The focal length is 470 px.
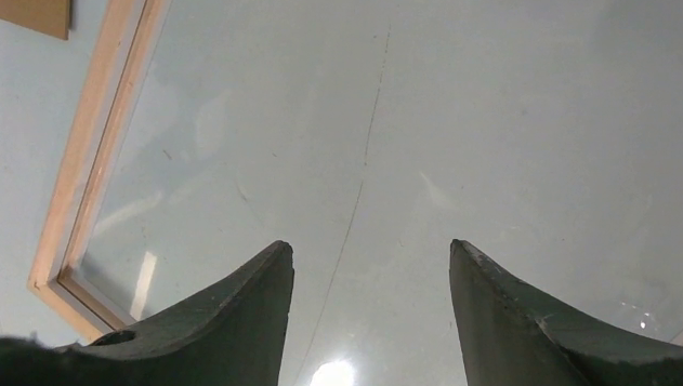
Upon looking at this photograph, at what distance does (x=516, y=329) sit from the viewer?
0.079m

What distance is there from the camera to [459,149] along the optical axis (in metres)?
0.211

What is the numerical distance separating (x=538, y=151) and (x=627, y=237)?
0.052 m

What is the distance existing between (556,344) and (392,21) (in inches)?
6.88

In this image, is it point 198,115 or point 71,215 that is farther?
point 71,215

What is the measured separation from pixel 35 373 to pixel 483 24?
19.6cm

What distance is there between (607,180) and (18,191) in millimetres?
373

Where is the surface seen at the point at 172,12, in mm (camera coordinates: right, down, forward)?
(-90, -97, 254)

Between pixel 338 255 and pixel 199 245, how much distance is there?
0.300 feet

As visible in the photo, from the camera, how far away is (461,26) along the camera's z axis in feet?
0.649

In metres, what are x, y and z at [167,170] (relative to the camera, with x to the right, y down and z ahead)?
(-0.103, -0.013, 0.282)

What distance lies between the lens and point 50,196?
330 millimetres

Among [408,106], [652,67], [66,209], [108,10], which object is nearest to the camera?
[652,67]

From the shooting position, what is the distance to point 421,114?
0.214 meters

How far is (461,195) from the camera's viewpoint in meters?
0.215

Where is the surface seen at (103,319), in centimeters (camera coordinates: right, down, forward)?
(-16.1, 8.6, 32.4)

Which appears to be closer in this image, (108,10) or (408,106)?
(408,106)

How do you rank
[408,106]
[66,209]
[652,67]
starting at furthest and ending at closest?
[66,209] > [408,106] > [652,67]

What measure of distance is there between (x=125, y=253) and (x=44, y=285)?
6.6cm

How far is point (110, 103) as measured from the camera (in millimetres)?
278

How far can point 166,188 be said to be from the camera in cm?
28.6

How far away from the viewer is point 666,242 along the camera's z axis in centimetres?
18.5

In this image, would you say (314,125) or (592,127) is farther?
(314,125)
